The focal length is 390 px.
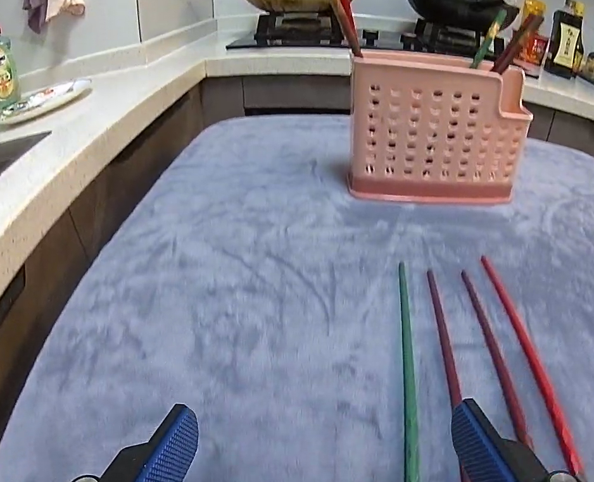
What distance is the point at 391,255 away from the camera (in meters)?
0.323

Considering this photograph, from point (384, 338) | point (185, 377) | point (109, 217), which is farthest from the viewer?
point (109, 217)

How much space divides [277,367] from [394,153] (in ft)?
0.773

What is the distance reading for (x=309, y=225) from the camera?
36.0 centimetres

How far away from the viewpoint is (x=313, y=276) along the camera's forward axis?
1.001ft

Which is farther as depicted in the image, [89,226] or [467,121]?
[89,226]

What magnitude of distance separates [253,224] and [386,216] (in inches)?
4.99

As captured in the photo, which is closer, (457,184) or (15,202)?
(15,202)

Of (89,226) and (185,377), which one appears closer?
(185,377)

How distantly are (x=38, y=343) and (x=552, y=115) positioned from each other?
1.043 meters

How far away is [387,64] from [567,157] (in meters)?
0.416

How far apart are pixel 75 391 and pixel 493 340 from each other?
0.294 metres

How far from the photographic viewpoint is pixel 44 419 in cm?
20.3

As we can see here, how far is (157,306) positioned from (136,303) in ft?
0.065

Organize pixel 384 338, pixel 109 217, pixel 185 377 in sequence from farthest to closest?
1. pixel 109 217
2. pixel 384 338
3. pixel 185 377

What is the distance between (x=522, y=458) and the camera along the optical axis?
0.236 feet

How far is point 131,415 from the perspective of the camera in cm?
21.0

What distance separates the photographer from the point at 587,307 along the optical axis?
0.261 metres

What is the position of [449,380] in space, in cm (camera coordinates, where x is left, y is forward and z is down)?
(-9.6, 22.0, 8.6)

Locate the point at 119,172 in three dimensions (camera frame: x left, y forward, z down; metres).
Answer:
(0.240, 0.486, -0.099)

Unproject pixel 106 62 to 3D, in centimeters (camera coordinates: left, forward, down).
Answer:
(43.4, 75.0, -42.1)

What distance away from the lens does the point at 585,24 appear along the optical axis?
1.016 m

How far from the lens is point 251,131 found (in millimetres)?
568
